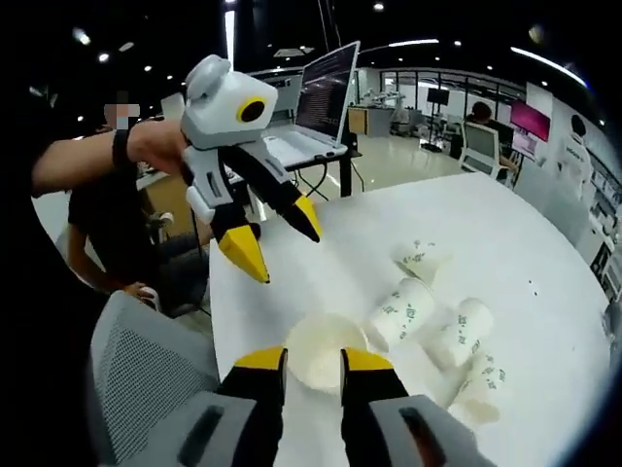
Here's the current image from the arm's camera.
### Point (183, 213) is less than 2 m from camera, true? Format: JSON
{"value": true}

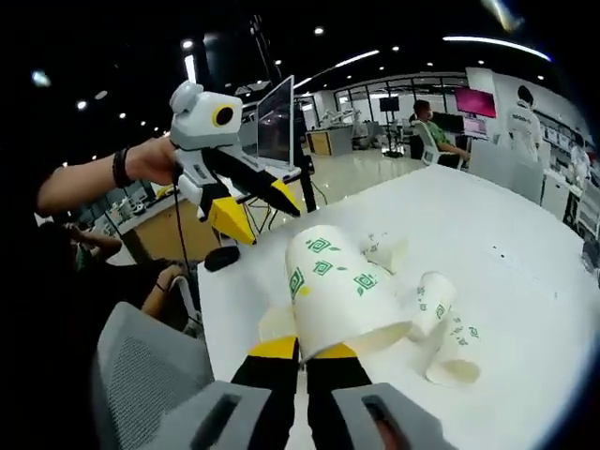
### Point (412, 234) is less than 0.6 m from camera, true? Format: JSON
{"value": true}

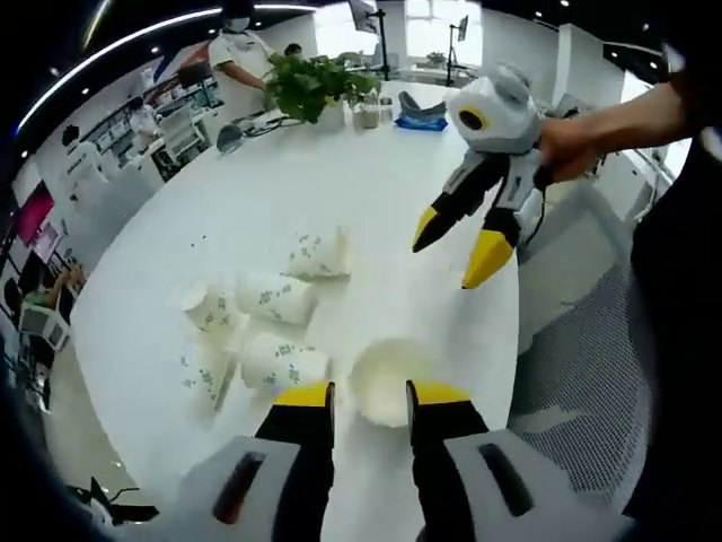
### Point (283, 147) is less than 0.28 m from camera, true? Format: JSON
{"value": false}

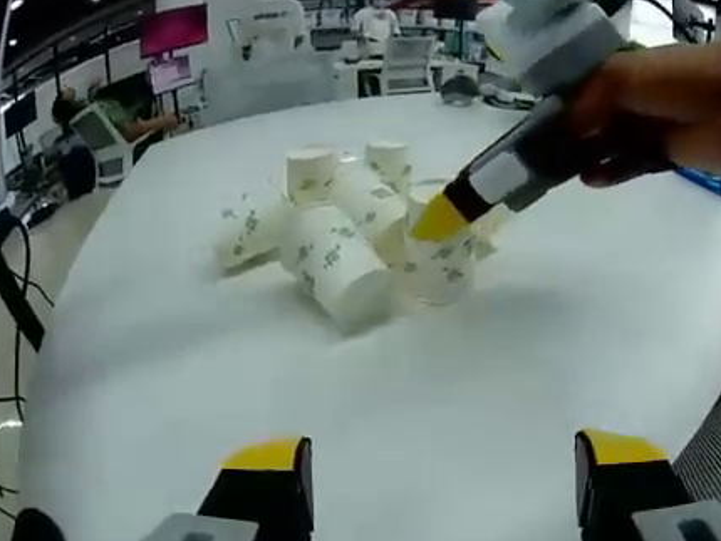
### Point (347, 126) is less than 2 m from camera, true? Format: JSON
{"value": true}

